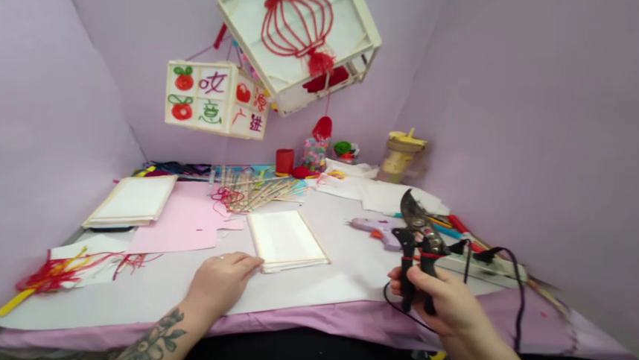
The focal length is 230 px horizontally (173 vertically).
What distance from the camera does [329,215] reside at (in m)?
0.54

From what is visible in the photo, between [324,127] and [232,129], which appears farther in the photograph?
[324,127]

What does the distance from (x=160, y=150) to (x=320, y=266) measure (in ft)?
2.19

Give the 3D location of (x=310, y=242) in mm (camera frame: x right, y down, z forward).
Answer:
(-18, 158, 432)

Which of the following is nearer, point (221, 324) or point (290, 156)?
point (221, 324)

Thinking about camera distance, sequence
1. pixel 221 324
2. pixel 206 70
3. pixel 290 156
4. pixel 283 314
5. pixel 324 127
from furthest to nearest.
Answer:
pixel 290 156 → pixel 324 127 → pixel 206 70 → pixel 283 314 → pixel 221 324

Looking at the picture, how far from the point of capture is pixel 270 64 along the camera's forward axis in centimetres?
44.2

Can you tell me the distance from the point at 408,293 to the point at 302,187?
43.3 centimetres

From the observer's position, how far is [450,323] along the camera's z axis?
0.25 m

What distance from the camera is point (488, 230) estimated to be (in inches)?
19.77

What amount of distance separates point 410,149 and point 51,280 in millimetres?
775

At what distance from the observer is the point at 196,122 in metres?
0.48

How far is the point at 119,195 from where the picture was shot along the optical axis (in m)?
0.46

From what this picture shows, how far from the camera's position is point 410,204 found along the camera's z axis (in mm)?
344

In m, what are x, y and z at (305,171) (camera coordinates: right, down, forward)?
(-0.046, -0.030, 0.722)

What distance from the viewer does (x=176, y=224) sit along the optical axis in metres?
0.44

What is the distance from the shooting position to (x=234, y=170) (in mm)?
721

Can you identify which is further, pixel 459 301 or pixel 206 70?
pixel 206 70

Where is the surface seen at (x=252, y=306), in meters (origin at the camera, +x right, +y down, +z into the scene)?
(-0.092, 0.234, 0.282)

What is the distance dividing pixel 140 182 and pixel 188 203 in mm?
140

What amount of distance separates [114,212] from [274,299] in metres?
0.39

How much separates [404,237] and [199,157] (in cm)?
67.1

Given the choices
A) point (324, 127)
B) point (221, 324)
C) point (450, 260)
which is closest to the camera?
point (221, 324)
